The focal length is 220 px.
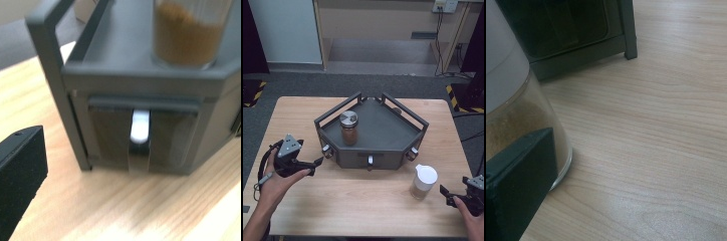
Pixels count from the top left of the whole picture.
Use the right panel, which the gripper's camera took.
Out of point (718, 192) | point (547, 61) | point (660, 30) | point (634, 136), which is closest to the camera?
point (718, 192)

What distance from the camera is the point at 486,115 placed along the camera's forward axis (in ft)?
0.216

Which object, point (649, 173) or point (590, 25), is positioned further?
point (590, 25)

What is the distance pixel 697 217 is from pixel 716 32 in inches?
6.12

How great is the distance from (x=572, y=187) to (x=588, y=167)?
0.012 meters

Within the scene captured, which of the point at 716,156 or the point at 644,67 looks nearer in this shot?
the point at 716,156

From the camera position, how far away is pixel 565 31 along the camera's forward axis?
12.3 centimetres

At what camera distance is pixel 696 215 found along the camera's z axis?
0.281 ft

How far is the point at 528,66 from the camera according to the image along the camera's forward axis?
3.07 inches

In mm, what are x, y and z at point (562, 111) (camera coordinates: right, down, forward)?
(-27, -6, 143)

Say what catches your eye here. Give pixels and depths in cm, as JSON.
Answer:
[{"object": "white-lidded jar", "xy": [486, 95], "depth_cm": 6.4}]

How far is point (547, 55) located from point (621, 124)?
66mm

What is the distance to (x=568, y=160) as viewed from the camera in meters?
0.107

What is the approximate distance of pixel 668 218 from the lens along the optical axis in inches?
3.44

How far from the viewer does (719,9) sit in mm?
200

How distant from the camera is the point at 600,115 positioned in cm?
13.4

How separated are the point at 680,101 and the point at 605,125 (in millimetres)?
48

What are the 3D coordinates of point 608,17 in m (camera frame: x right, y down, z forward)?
(0.001, -0.065, 0.139)
